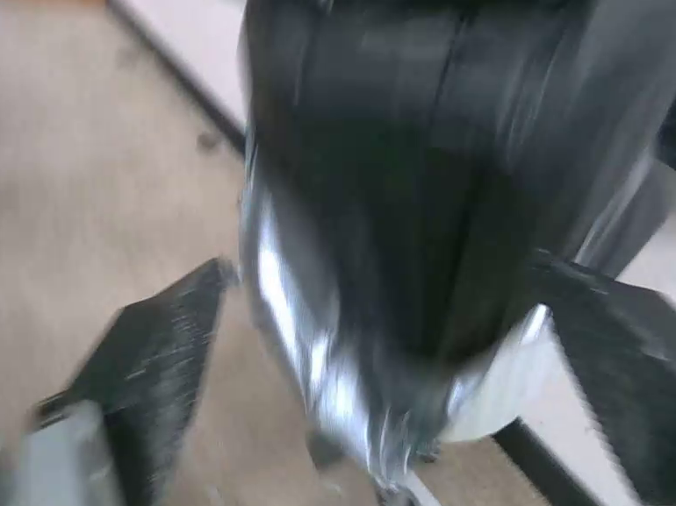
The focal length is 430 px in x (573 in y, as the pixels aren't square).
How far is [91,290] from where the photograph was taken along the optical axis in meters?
0.624

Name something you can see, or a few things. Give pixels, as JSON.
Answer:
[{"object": "bag", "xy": [413, 214]}]

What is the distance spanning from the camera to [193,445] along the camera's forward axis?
51.8 centimetres

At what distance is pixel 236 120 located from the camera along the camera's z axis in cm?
101.6

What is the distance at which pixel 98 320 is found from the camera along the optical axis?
59.3 centimetres

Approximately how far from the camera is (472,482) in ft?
1.997

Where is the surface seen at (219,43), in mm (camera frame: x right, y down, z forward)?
(-283, -378, 1026)

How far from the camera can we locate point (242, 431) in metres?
0.553

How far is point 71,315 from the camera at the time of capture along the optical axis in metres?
0.585

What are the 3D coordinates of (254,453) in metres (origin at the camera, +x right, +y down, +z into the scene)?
(-0.106, 0.192, 0.535)

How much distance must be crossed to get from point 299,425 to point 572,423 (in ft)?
1.244

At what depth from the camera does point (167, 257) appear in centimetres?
71.9
